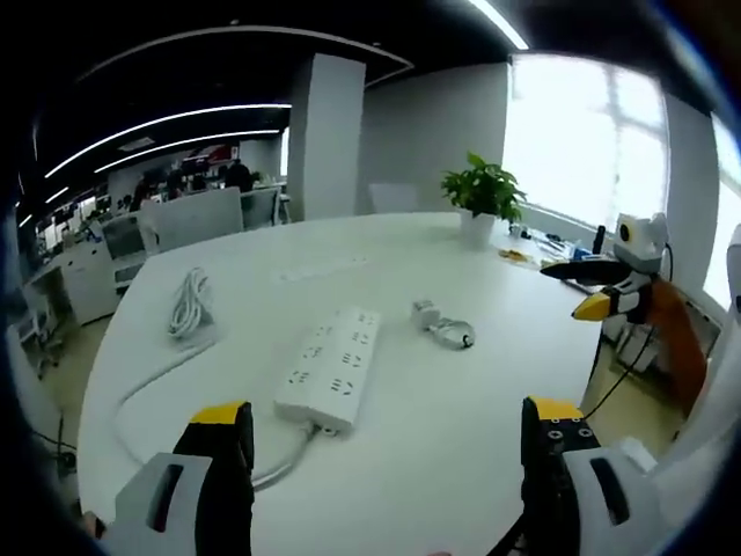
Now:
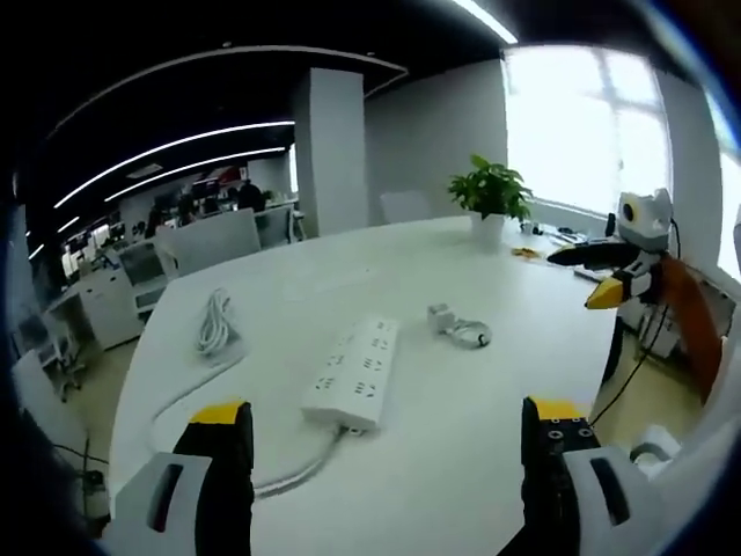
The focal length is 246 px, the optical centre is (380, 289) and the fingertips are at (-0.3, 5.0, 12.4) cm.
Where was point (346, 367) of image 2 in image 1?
[322, 360]
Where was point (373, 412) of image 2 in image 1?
[349, 412]
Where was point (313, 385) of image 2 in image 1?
[286, 378]
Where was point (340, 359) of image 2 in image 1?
[318, 352]
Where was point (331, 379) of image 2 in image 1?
[306, 373]
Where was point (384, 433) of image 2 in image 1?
[360, 433]
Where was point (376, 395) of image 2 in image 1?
[353, 393]
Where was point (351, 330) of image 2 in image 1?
[330, 321]
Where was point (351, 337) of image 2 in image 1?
[330, 328]
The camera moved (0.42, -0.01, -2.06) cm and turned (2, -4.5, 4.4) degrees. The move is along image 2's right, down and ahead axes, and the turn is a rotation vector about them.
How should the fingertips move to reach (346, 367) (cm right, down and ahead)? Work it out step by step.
In image 1: (322, 360)
Lens distortion: small
Without the rotation = (322, 360) rotated by (-2, 4.5, -4.4) degrees = (347, 372)
Shift in y = 372 - 367 = 5 px, too small to triangulate
Estimated depth ~ 30.2 cm
Right of the camera ~ -4.4 cm
Down from the camera ~ 9.9 cm
Offset = (right, down, depth) - fingertips = (-4.4, 9.9, 30.2) - (-0.3, 5.0, 12.4) = (-4.1, 4.9, 17.8) cm
Between the fingers? no
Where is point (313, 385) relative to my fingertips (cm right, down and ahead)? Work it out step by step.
In image 1: (286, 378)
Lens distortion: small
Without the rotation = (286, 378) rotated by (-2, 4.5, -4.4) degrees = (314, 392)
Shift in y = 392 - 385 = 7 px, too small to triangulate
Estimated depth ~ 28.3 cm
Right of the camera ~ -8.4 cm
Down from the camera ~ 12.0 cm
Offset = (right, down, depth) - fingertips = (-8.4, 12.0, 28.3) - (-0.3, 5.0, 12.4) = (-8.1, 7.0, 15.9) cm
Between the fingers? no
